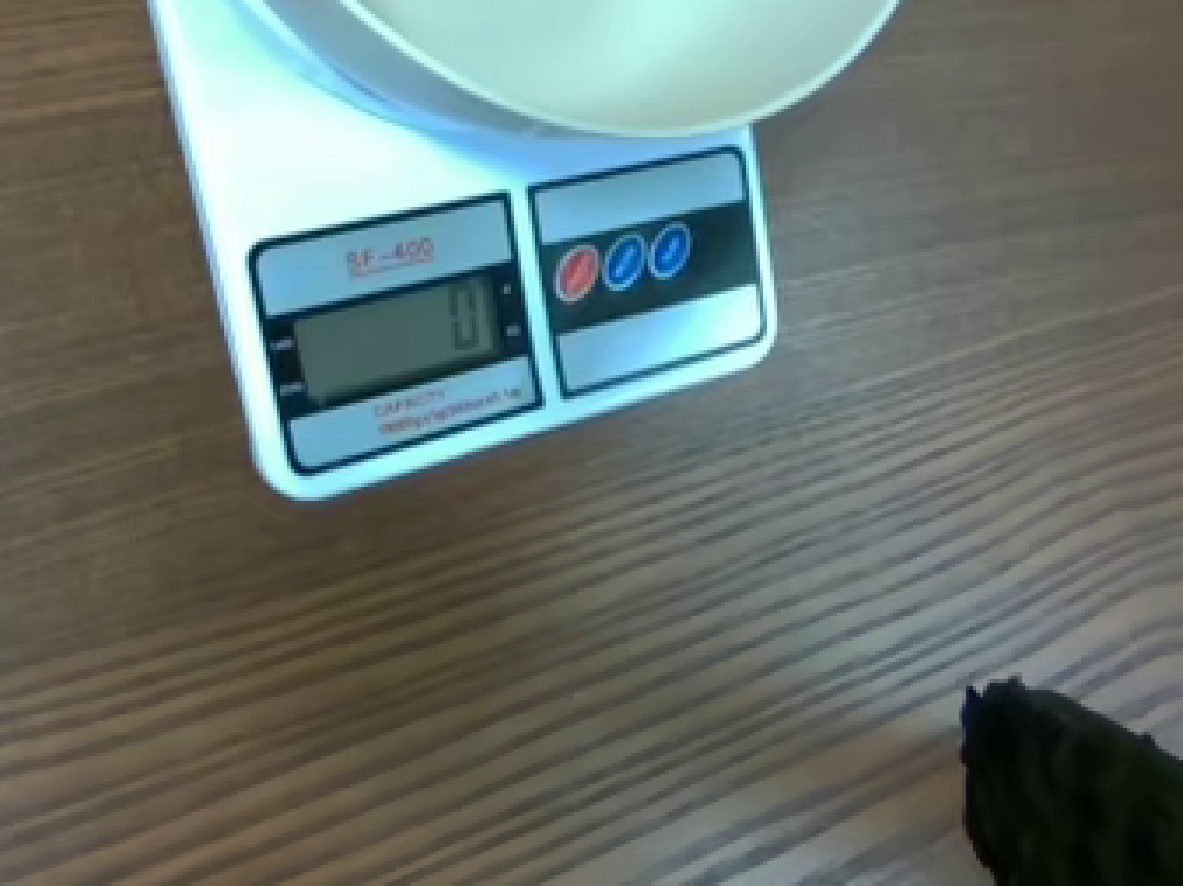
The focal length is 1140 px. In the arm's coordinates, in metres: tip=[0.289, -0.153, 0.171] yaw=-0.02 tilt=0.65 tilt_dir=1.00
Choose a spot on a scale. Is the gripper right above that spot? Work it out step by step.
Scale: pixel (484, 281)
Going straight down, the gripper lands at: (169, 539)
Error right in the image ~ 0.071 m
Error up in the image ~ 0.061 m
Image right, in the arm's axes = (cos(yaw), sin(yaw)) = (cos(-0.02), sin(-0.02)) = (1.000, -0.020)
Image up, in the arm's axes = (-sin(yaw), cos(yaw)) = (0.020, 1.000)
Move = error right * image right + error up * image up = 0.071 * (1.000, -0.020) + 0.061 * (0.020, 1.000) = (0.072, 0.060) m
New position = tip + move = (0.289, -0.153) + (0.072, 0.060) = (0.361, -0.093) m
Distance to move = sqrt(0.072**2 + 0.060**2) = 0.094 m
Lined up (within 0.02 m)? 0.094 >= 0.02, so no
